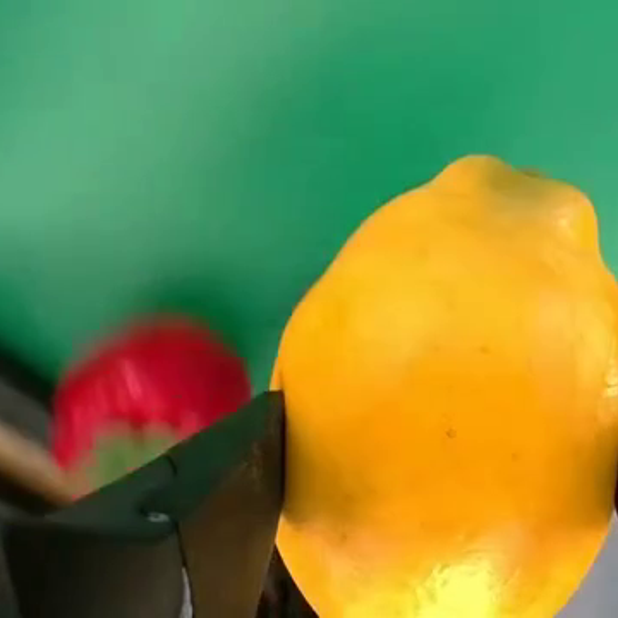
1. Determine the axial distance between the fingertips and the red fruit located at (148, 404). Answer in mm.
~67 millimeters
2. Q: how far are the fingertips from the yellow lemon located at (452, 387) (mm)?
~26 millimeters
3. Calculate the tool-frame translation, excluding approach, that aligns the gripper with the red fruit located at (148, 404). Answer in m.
left 0.087 meters, then down 0.036 meters
